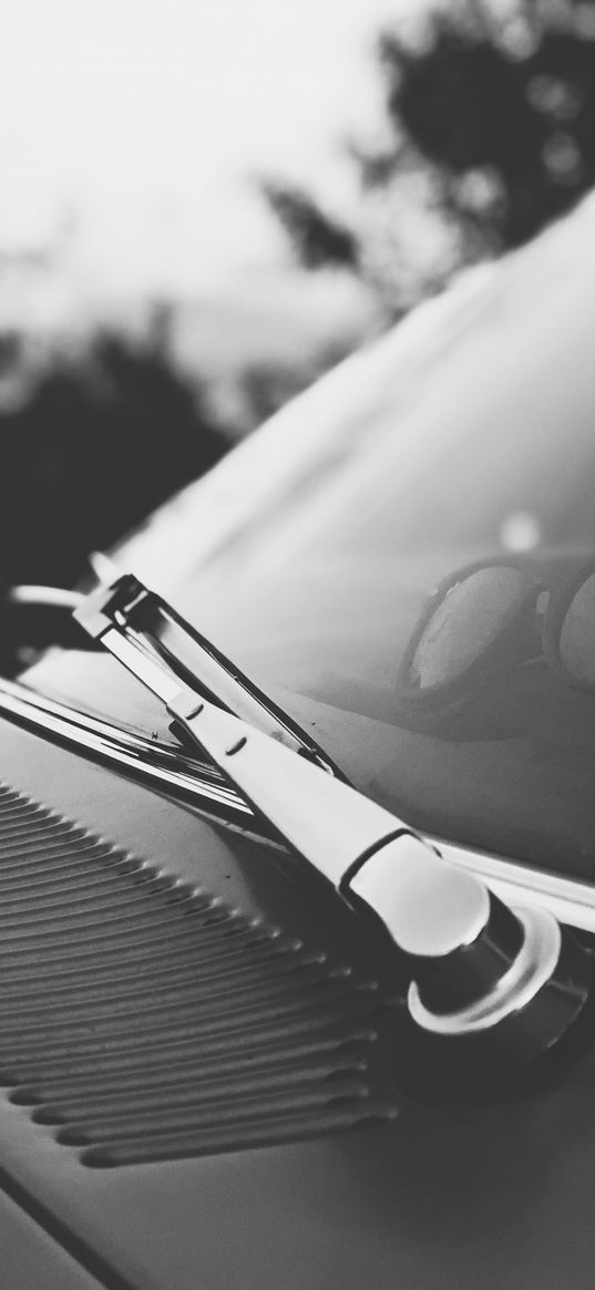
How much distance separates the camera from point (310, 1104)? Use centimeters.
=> roughly 32.3 cm
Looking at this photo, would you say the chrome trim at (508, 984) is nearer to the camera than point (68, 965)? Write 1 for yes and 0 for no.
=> 1
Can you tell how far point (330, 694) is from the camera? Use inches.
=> roughly 17.7 in
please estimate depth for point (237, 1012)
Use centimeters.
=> roughly 35.7 cm
